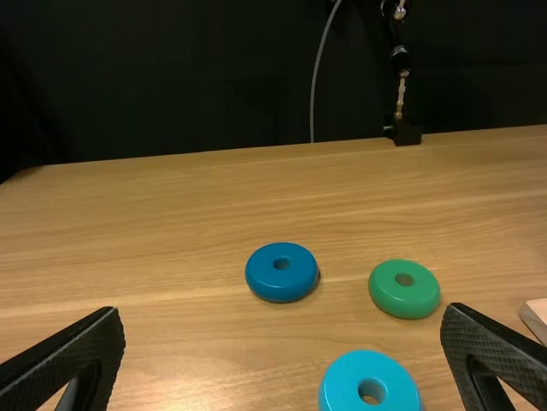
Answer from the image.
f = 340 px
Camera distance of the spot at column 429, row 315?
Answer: Approximately 27.1 cm.
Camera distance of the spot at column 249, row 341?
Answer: Approximately 25.9 cm.
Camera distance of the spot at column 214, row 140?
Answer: Approximately 68.5 cm.
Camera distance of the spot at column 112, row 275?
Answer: Approximately 33.3 cm.
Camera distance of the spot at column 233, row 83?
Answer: Approximately 63.2 cm.
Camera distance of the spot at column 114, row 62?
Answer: Approximately 59.0 cm.
